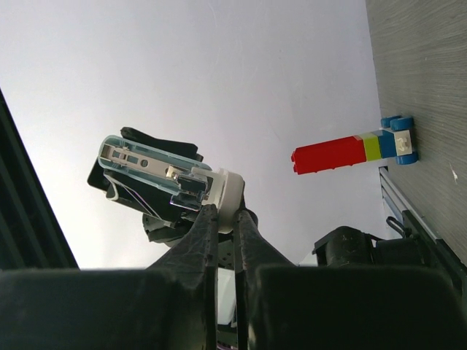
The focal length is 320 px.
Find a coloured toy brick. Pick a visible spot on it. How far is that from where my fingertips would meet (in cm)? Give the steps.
Where the fingertips would meet: at (228, 217), depth ≈ 14.9 cm
Coloured toy brick: at (383, 144), depth ≈ 42.3 cm
Ahead = object depth - fingertip depth = 42.3 - 14.9 = 27.4 cm
Right of the fingertips ≈ 20.3 cm
Down from the fingertips ≈ -6.5 cm
Straight-line distance = √(ahead² + right² + down²) = √(27.4² + 20.3² + (-6.5)²) = 34.7 cm
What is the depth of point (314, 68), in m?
0.672
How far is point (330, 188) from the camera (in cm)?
75.0
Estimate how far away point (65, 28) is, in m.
0.752
